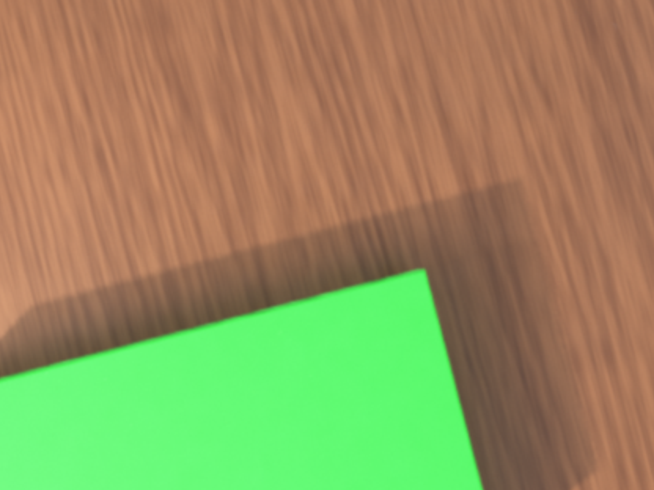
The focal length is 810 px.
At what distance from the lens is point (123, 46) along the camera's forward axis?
26.6 centimetres

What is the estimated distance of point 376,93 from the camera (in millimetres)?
264

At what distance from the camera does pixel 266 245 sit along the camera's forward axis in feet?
0.864

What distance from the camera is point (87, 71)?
0.266 metres

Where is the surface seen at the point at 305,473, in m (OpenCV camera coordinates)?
(-0.006, 0.068, 0.238)

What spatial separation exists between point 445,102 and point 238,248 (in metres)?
0.083

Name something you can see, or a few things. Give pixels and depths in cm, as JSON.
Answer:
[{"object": "box", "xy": [222, 471], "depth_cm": 23.8}]

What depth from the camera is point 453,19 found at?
264 mm

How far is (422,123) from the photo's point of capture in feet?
0.865

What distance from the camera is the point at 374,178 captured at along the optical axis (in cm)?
26.3

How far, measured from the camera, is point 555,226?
0.859 feet

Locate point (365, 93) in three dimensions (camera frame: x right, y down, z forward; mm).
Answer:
(13, -50, 264)

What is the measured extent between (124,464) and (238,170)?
98mm
